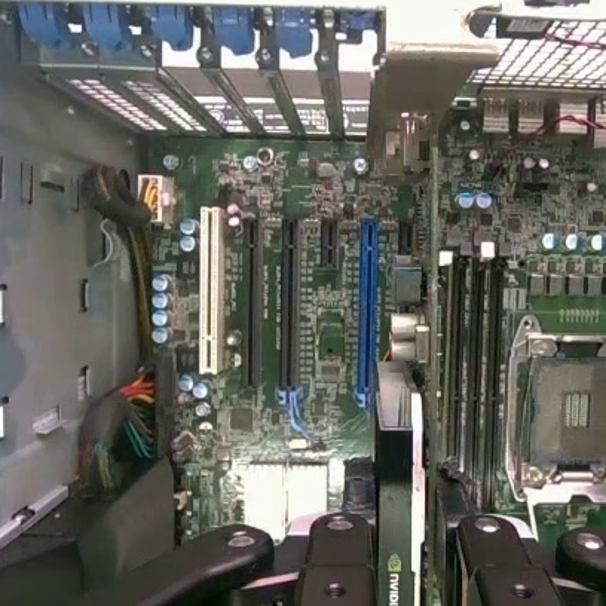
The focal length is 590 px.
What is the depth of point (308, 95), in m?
0.237
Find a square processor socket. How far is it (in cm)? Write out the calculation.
Pixel: (577, 392)
Opposite edges: (577, 358), (577, 462)
Size in the image = 462 - 358 = 104 px
Actual size ≈ 5.7 cm
Depth = focal length * actual size / size in the image = 590 * 5.7 / 104 = 32.3 cm
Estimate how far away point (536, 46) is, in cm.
22.2
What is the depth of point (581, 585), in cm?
9.5
